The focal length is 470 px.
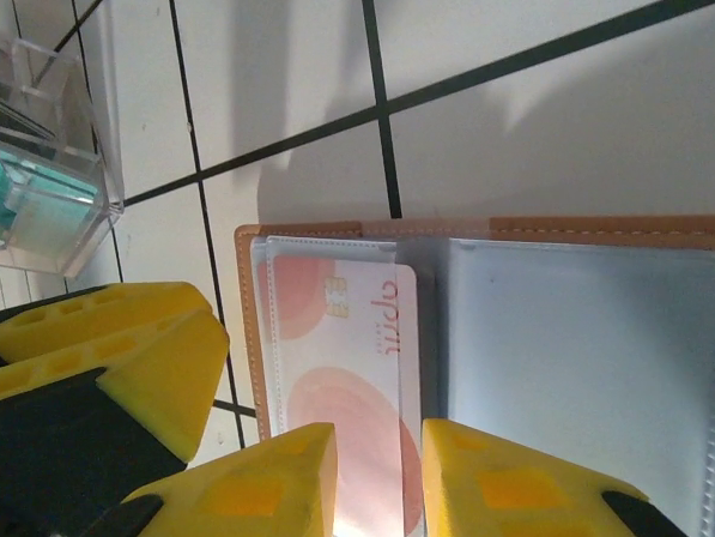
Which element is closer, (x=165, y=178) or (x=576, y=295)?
(x=576, y=295)

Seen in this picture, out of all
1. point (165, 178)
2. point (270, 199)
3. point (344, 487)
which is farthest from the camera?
point (165, 178)

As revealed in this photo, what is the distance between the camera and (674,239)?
0.283 ft

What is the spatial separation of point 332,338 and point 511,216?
62 millimetres

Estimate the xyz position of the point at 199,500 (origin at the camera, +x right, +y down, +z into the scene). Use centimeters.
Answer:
(-2.1, 3.1, 6.4)

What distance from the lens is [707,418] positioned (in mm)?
86

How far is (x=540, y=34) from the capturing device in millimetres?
99

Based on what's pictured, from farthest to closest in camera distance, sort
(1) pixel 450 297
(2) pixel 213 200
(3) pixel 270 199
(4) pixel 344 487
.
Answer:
(2) pixel 213 200, (3) pixel 270 199, (4) pixel 344 487, (1) pixel 450 297

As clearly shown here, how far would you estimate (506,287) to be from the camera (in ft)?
0.36

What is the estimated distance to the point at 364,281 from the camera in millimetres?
126

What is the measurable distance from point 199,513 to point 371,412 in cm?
7.7

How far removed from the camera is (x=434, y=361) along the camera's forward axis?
123 mm

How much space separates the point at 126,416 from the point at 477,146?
0.11m

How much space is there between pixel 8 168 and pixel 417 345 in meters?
0.23

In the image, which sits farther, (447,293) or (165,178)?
(165,178)

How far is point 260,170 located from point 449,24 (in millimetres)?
84

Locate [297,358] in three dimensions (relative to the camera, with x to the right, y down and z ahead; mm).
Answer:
(-19, 29, 152)

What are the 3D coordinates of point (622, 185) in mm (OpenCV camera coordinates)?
(53, -17, 93)

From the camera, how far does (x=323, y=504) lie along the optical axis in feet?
0.25

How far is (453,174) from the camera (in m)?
0.12

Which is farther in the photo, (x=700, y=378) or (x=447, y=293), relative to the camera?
(x=447, y=293)

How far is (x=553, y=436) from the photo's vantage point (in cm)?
10.8

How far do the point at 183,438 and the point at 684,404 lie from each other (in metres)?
0.12
